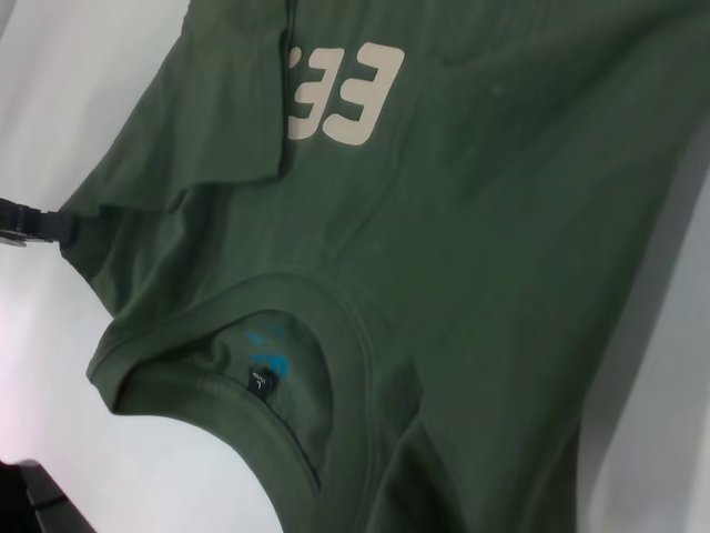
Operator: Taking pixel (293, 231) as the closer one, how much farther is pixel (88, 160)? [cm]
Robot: 20.2 cm
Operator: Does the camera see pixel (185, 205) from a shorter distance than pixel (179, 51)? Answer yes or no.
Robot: Yes
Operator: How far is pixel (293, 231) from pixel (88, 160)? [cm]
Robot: 28.5 cm
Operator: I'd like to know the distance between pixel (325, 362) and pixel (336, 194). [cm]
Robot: 8.6 cm
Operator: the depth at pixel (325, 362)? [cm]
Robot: 31.0 cm
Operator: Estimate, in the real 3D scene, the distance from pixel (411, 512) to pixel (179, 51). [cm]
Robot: 36.1 cm
